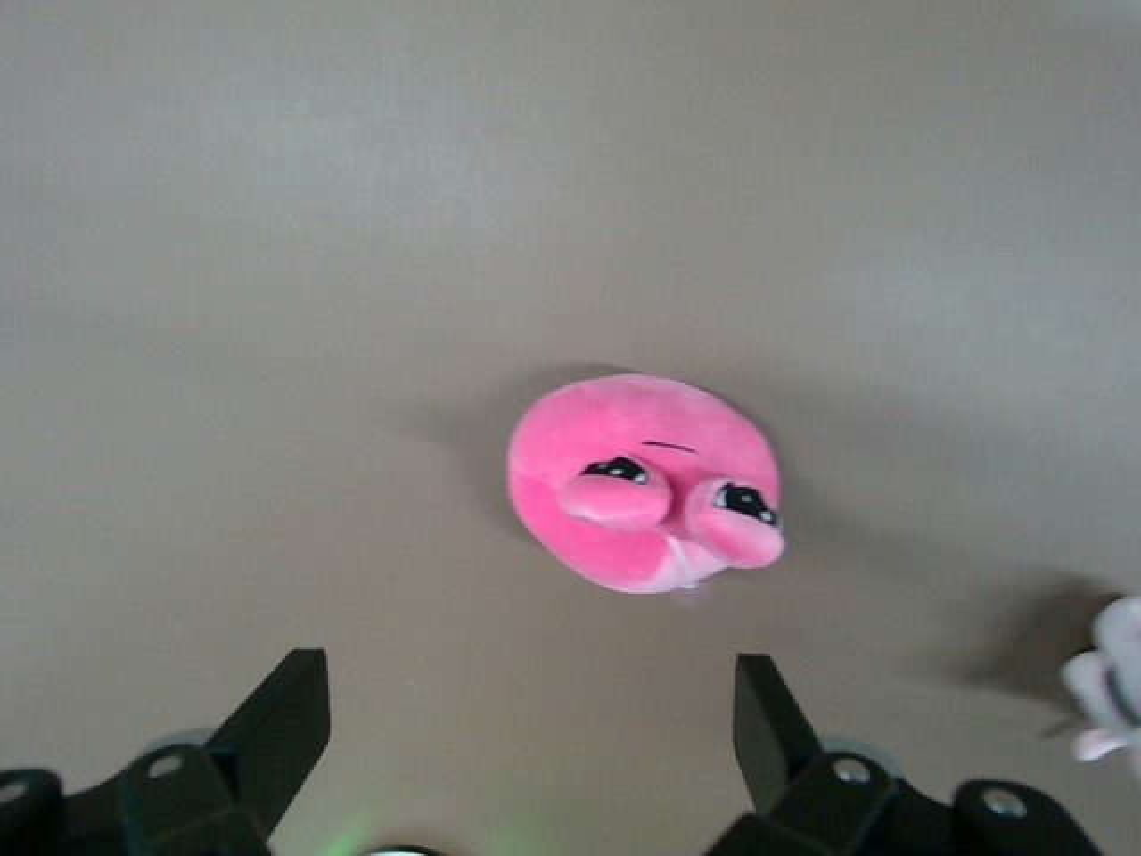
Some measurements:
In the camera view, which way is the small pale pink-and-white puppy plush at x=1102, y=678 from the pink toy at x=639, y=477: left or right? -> Right.
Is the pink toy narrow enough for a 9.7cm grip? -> No.
